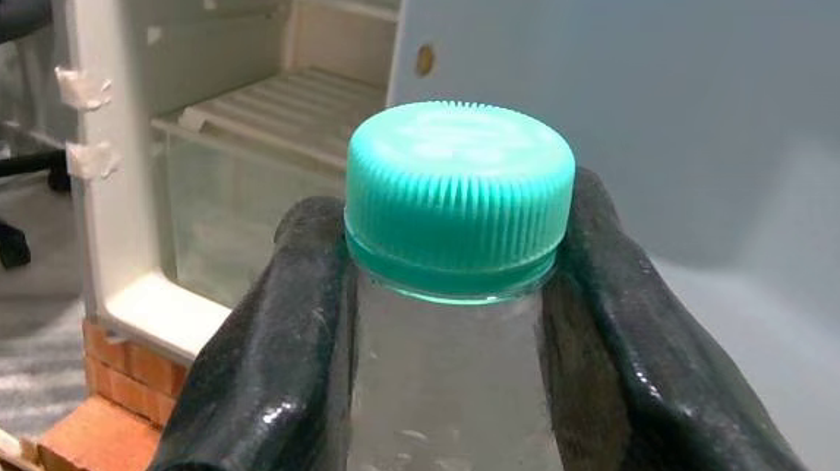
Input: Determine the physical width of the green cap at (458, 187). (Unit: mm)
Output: Approx. 27 mm.
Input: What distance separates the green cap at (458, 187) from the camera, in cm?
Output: Approx. 6.5 cm.
